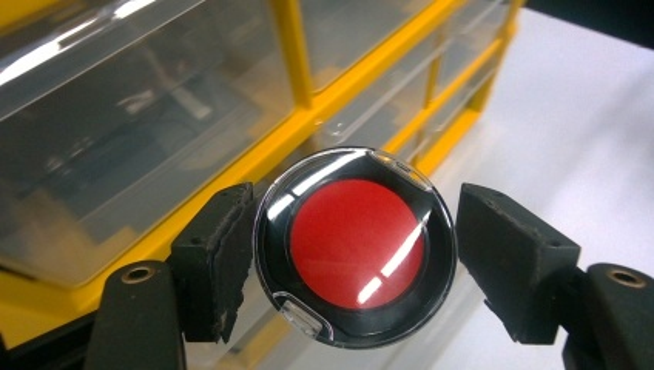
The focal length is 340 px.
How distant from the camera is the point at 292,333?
310mm

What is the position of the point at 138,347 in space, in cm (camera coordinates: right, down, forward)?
(-2.7, 2.3, 4.7)

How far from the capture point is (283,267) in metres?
0.080

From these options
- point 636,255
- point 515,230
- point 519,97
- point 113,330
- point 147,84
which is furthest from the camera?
point 519,97

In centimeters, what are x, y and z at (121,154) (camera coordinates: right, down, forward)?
(-6.5, -1.0, 10.6)

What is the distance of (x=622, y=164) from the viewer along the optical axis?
373mm

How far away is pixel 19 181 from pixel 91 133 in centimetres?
2.1

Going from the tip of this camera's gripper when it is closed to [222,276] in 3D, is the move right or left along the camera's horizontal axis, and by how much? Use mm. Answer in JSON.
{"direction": "left", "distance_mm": 32}

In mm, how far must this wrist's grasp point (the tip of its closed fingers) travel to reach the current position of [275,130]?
62

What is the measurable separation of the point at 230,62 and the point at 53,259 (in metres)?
0.087

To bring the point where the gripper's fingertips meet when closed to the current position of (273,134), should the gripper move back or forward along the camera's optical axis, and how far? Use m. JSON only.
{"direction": "forward", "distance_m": 0.040}

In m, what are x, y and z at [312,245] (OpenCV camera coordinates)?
(-0.004, 0.015, 0.083)

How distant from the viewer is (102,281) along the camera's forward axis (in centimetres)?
12.3

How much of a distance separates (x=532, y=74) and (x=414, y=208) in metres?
0.480

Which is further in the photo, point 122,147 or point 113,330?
point 122,147

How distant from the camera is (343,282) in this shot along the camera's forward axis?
79 mm

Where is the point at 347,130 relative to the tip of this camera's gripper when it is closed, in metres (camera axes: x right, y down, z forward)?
(0.001, -0.037, 0.066)

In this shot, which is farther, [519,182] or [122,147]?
[519,182]

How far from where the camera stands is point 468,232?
0.311ft

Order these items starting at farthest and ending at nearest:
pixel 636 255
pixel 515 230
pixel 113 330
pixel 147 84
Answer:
pixel 636 255 → pixel 147 84 → pixel 515 230 → pixel 113 330

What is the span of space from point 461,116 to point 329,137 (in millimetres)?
282

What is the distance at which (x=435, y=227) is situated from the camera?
8.6 centimetres

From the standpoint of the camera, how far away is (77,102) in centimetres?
8.9

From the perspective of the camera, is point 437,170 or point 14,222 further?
point 437,170

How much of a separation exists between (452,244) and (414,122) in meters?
0.206

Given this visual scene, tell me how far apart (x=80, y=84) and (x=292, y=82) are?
0.259 feet

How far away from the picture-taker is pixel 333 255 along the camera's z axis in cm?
8.2
